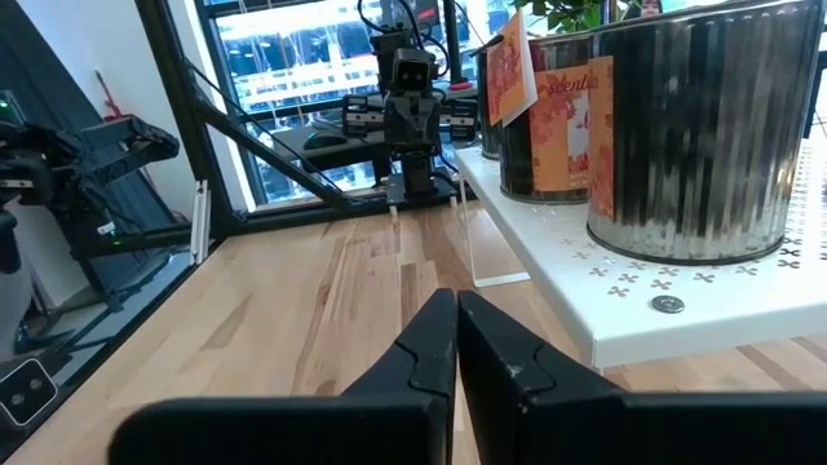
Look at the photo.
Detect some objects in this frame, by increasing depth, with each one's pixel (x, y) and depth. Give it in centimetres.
metal bucket: [697, 116], 14.4 cm
white metal shelf: [617, 309], 14.7 cm
metal bucket: [530, 169], 24.7 cm

